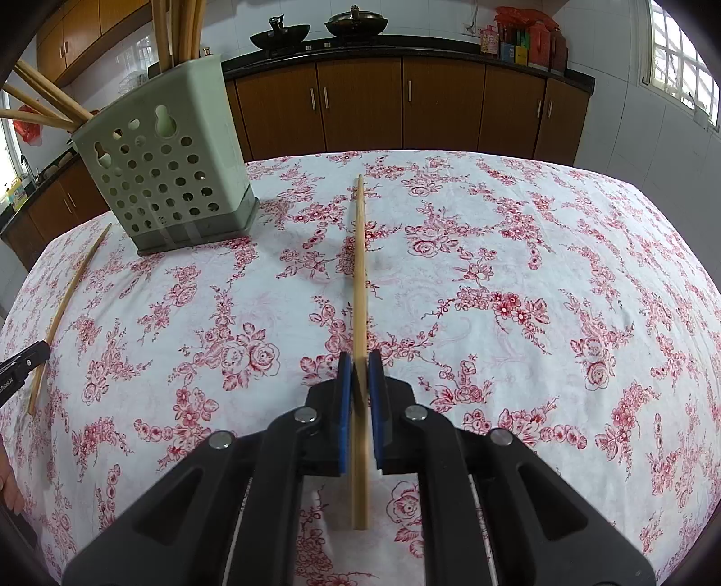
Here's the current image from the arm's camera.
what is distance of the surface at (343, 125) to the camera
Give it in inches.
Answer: Around 43.9 in.
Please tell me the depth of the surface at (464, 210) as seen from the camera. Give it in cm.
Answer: Around 21.0 cm.
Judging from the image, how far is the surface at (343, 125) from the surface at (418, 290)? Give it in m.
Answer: Around 1.241 m.
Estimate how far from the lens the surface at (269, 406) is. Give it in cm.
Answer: Around 11.7 cm.
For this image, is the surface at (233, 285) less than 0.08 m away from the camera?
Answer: No.
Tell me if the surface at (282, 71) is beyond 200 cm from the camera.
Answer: No.
